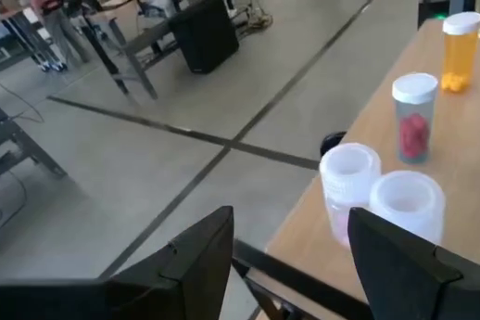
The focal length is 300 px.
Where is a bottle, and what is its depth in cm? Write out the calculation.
Location: (462, 23)
Endpoints: (445, 48), (474, 54)
Size in pixels = sqrt((474 - 445)^2 + (54 - 48)^2) = 30 px
Real size: about 2.3 cm
Depth = focal length * real size / size in pixels = 300 * 2.3 / 30 = 23.0 cm
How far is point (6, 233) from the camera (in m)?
2.10
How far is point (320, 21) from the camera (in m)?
3.29
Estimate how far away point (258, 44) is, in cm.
331.8
